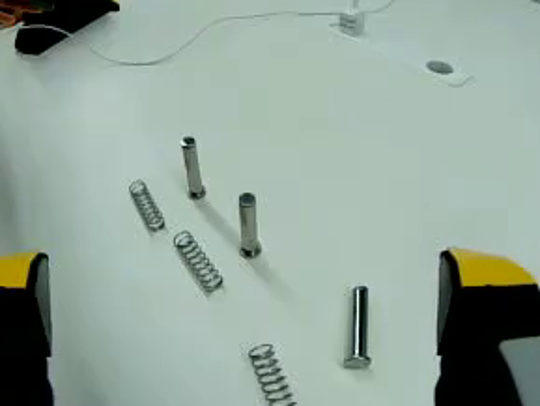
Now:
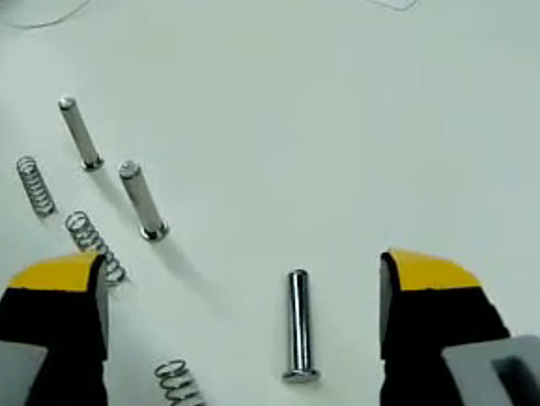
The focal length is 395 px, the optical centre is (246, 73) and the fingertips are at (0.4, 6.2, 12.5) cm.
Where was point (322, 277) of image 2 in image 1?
[379, 292]
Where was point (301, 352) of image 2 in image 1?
[358, 345]
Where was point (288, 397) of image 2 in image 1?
[347, 379]
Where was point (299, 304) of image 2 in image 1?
[360, 310]
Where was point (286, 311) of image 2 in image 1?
[349, 315]
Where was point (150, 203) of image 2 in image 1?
[254, 227]
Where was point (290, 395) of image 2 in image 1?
[349, 377]
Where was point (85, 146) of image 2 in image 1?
[193, 178]
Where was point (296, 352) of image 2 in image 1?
[354, 345]
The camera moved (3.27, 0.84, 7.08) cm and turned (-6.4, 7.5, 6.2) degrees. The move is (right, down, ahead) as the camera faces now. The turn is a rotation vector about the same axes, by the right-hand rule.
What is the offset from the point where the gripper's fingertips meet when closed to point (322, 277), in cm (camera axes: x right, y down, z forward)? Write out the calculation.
Same point in image 1: (379, 292)
Lens distortion: too large to triangulate
Depth by eye ≈ 18.4 cm
Right of the camera ≈ 4.0 cm
Down from the camera ≈ 10.6 cm
From the fingertips = (right, down, depth) − fingertips = (4.0, 10.6, 18.4) − (0.4, 6.2, 12.5) = (3.6, 4.4, 5.9) cm
Between the fingers? no
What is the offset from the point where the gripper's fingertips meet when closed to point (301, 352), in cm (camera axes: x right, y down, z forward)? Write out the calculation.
Same point in image 1: (358, 345)
Lens distortion: too large to triangulate
Depth by eye ≈ 14.1 cm
Right of the camera ≈ 2.4 cm
Down from the camera ≈ 12.3 cm
From the fingertips = (right, down, depth) − fingertips = (2.4, 12.3, 14.1) − (0.4, 6.2, 12.5) = (2.0, 6.1, 1.6) cm
Between the fingers? no
